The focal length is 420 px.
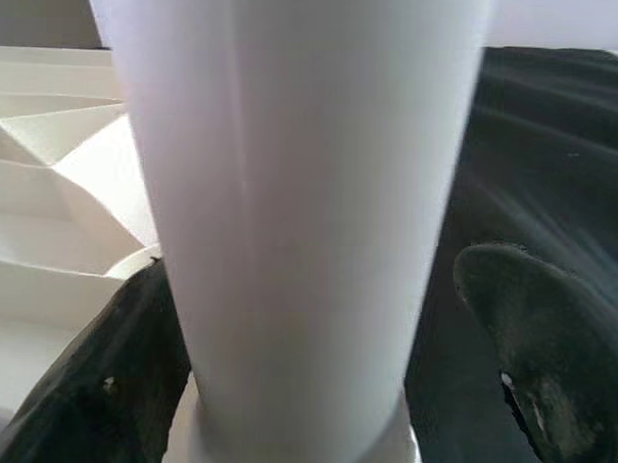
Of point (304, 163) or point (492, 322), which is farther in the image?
point (492, 322)

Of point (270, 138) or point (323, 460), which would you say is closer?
point (270, 138)

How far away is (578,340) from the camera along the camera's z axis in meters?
0.064

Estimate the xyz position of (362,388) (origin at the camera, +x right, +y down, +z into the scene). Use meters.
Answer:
(0.008, 0.023, 0.062)

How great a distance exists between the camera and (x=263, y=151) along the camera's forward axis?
0.146 feet

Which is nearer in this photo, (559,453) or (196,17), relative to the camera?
(196,17)

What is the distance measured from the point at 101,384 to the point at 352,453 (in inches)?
1.61

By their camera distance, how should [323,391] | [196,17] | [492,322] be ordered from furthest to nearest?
[492,322] → [323,391] → [196,17]

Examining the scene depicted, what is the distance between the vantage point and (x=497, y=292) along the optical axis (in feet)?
0.275

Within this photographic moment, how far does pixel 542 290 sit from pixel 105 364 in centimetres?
7.3

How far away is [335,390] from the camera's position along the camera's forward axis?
0.194 ft

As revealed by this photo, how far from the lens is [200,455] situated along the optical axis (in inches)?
3.00

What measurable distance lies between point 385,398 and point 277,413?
0.019m

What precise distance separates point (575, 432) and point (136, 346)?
0.229ft

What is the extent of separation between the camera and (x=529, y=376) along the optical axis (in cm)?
7.3

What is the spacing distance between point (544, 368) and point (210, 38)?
71 millimetres

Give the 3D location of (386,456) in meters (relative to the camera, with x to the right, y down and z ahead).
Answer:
(0.013, 0.038, 0.070)

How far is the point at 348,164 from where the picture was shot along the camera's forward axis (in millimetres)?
44

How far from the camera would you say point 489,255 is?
0.286 ft

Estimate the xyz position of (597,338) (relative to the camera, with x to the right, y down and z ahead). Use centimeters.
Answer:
(4.3, 1.6, 6.1)

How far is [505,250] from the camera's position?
0.277 ft

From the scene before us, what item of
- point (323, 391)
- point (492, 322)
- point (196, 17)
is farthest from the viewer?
point (492, 322)
